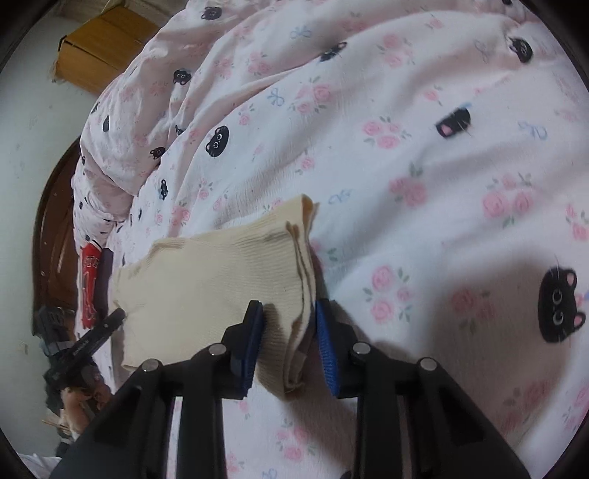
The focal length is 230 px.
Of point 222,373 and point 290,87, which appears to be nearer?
point 222,373

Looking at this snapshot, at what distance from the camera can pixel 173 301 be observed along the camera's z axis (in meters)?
0.19

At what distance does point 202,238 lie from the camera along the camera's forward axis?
0.599 feet

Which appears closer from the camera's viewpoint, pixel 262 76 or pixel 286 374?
pixel 286 374

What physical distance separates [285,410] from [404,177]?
5.32 inches

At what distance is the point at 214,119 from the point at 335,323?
0.701 ft

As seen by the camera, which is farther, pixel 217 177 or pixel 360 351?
pixel 217 177

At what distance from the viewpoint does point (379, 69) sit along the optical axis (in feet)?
0.34

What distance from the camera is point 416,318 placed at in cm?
8.1

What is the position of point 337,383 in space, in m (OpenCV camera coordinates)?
(0.016, 0.045, 0.064)

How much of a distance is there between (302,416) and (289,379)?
0.078ft

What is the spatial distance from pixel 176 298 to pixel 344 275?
0.16m

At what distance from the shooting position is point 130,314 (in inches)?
10.19

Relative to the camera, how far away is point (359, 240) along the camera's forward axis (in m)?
0.10

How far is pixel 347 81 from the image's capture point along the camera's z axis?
0.11m

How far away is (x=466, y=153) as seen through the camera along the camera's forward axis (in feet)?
0.23

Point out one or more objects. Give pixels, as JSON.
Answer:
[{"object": "wooden headboard", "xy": [51, 236]}, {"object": "wooden cabinet", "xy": [103, 44]}]

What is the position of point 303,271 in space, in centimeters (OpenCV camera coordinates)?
(0.8, 1.2, 11.6)
